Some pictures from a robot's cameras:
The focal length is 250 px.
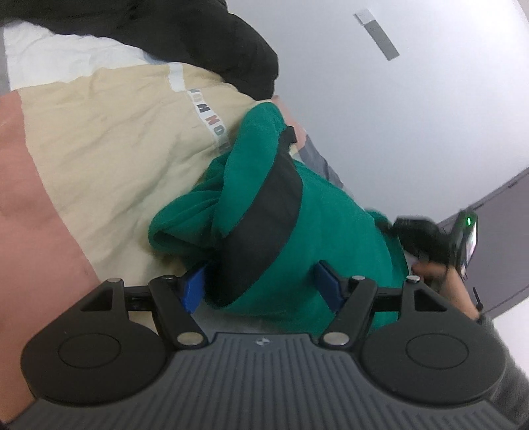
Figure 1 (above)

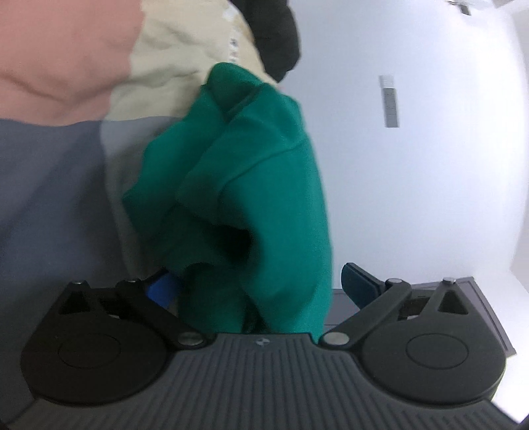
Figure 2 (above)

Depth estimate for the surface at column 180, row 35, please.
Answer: Roughly 19cm.
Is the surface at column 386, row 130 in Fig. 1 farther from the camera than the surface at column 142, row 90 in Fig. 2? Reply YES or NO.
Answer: YES.
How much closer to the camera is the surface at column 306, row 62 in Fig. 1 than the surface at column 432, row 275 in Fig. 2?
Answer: 38cm.
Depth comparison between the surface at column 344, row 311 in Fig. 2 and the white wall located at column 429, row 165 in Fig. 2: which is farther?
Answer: The surface at column 344, row 311 in Fig. 2.
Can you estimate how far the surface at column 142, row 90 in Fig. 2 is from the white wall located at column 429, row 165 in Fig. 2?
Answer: Roughly 165cm.
